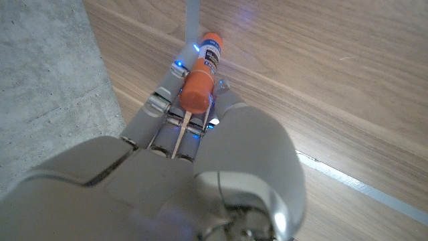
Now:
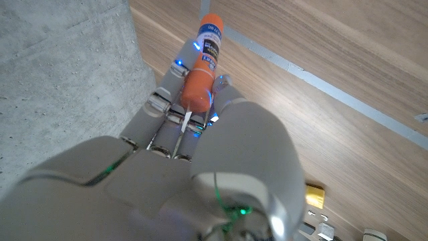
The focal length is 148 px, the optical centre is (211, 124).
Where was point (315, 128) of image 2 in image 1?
[341, 221]
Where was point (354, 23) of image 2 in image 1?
[378, 120]
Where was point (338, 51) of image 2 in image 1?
[359, 146]
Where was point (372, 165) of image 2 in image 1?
out of view
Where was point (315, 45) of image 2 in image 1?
[328, 137]
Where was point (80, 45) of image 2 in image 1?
[46, 134]
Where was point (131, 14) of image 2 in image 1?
[114, 92]
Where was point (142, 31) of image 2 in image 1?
[126, 106]
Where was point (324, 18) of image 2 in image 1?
[334, 111]
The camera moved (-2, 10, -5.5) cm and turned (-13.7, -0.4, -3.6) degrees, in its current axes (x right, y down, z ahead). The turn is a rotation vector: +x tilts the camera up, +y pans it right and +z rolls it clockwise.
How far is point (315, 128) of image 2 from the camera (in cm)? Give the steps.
In image 1: (341, 221)
Lens distortion: small, but non-square pixels can throw off triangulation
Estimated depth ≈ 35.8 cm
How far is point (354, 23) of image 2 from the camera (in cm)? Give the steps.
In image 1: (378, 120)
Lens distortion: small, but non-square pixels can throw off triangulation
Estimated depth ≈ 20.8 cm
